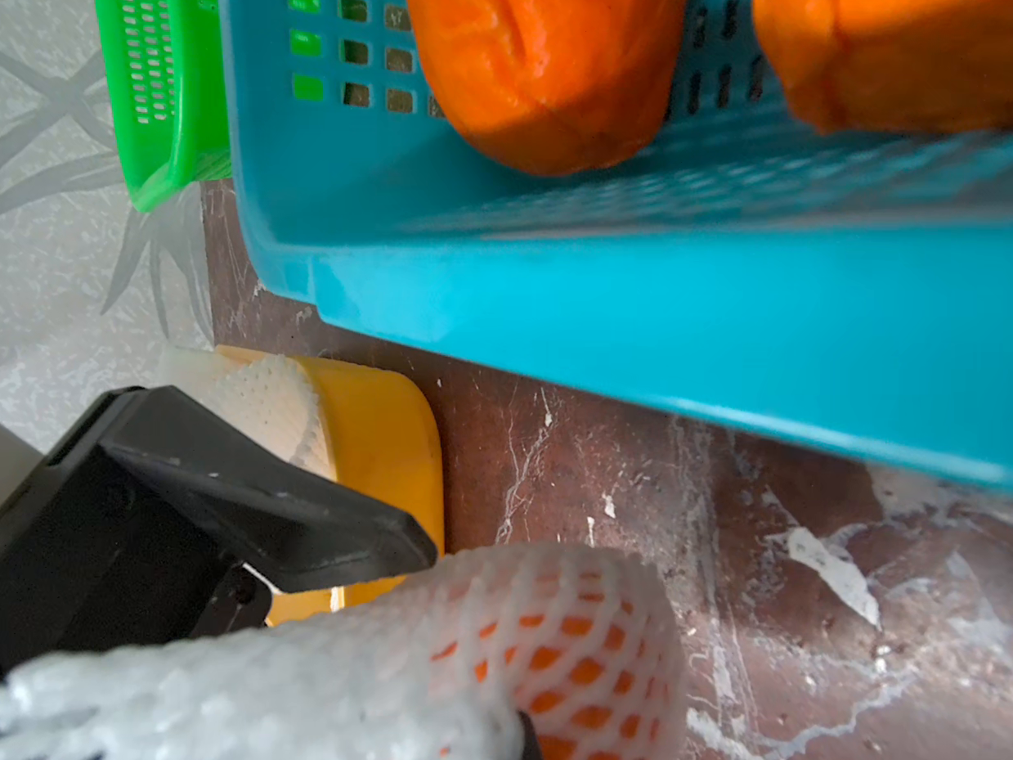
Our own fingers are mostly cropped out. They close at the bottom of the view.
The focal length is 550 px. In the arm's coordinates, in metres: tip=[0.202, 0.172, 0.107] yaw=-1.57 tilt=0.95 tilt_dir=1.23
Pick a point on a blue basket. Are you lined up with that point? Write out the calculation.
Blue basket: at (988, 307)
Spot straight below the gripper: (779, 571)
Offset right in the image ≈ 0.057 m
Offset up in the image ≈ 0.067 m
Image right, in the arm's axes = (cos(yaw), sin(yaw)) = (cos(-1.57), sin(-1.57)) = (0.001, -1.000)
Image up, in the arm's axes = (-sin(yaw), cos(yaw)) = (1.000, 0.001)
Move = offset right · image right + offset up · image up = 0.057 · (0.001, -1.000) + 0.067 · (1.000, 0.001) = (0.067, -0.057) m
New position = tip + move = (0.202, 0.172) + (0.067, -0.057) = (0.269, 0.115) m
Length of the move = √(0.067² + (-0.057)²) = 0.088 m
Lined up (within 0.02 m)? 0.088 ≥ 0.02, so no
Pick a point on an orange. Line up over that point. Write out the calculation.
Orange: at (546, 11)
Spot straight below the gripper: (779, 571)
Offset right in the image ≈ -0.030 m
Offset up in the image ≈ 0.125 m
Image right, in the arm's axes = (cos(yaw), sin(yaw)) = (cos(-1.57), sin(-1.57)) = (0.001, -1.000)
Image up, in the arm's axes = (-sin(yaw), cos(yaw)) = (1.000, 0.001)
Move = offset right · image right + offset up · image up = -0.030 · (0.001, -1.000) + 0.125 · (1.000, 0.001) = (0.125, 0.030) m
New position = tip + move = (0.202, 0.172) + (0.125, 0.030) = (0.327, 0.202) m
Length of the move = √(0.125² + 0.030²) = 0.129 m
Lined up to begin with (within 0.02 m)? 0.129 ≥ 0.02, so no
